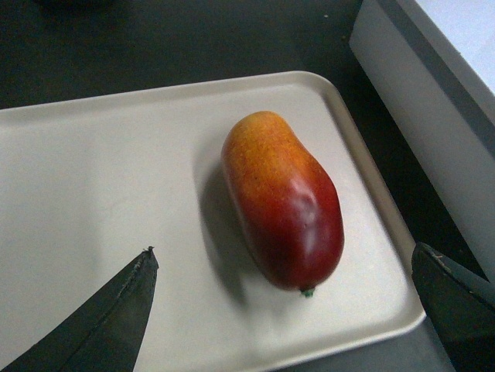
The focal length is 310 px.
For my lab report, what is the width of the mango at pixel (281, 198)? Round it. Close to 6 cm.
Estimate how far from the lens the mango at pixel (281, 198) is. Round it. 16 cm, roughly.
